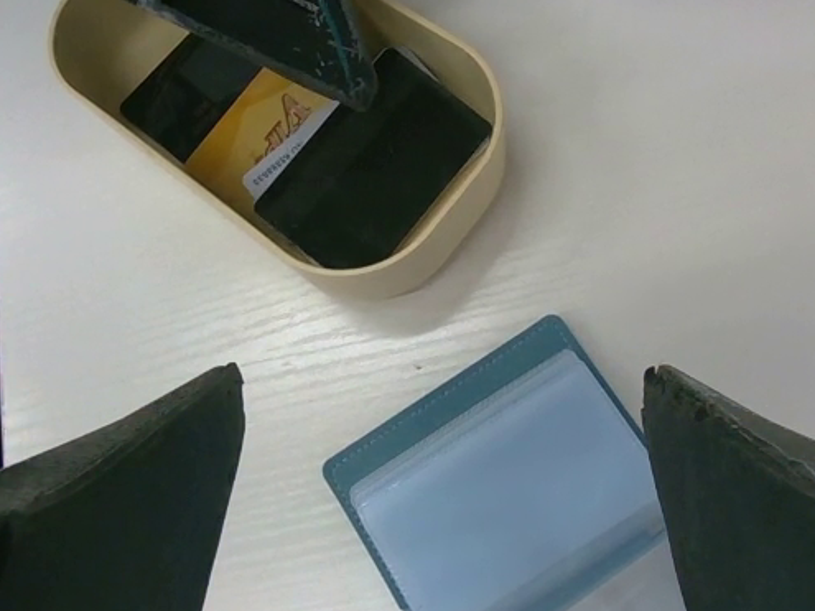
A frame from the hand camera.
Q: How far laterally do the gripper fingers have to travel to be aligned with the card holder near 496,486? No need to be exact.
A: Right: 2 cm
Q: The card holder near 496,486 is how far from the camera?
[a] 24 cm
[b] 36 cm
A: a
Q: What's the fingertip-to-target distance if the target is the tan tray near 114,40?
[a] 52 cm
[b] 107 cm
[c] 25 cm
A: c
